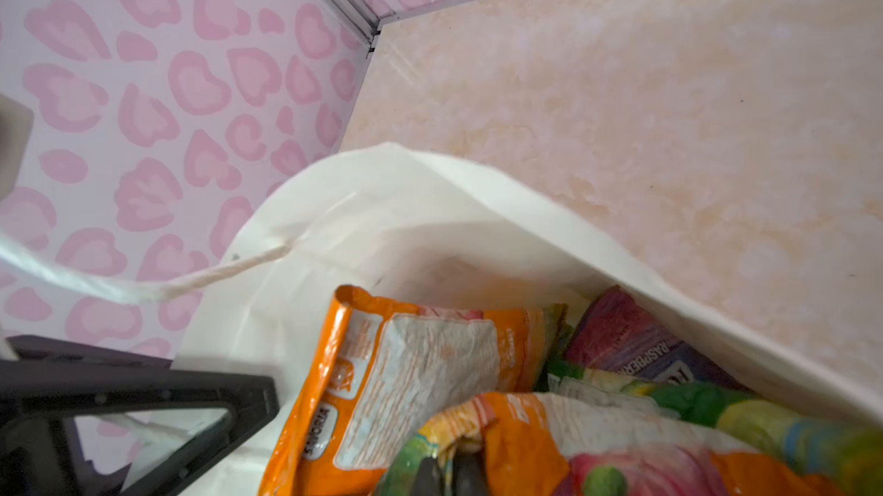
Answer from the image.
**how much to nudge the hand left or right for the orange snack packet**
0.5 in to the left.

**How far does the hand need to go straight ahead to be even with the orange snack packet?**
Roughly 1.1 in.

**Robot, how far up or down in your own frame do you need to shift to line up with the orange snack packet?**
0.5 in up.

